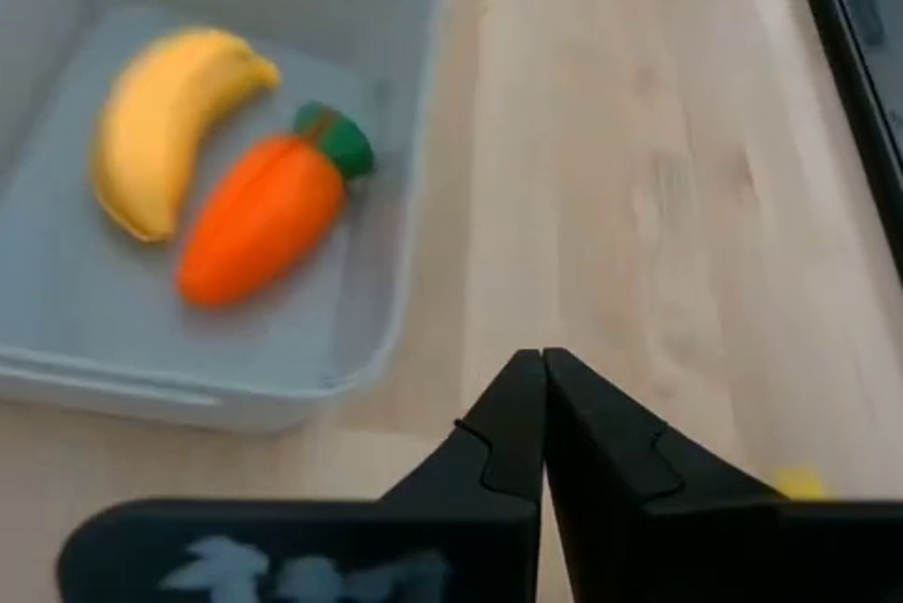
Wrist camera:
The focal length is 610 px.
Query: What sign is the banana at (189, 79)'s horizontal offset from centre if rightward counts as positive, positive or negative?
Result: negative
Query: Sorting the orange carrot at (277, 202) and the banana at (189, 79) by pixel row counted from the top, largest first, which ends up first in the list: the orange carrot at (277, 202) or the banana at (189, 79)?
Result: the orange carrot
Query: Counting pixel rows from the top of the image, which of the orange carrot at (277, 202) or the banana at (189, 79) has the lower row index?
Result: the banana
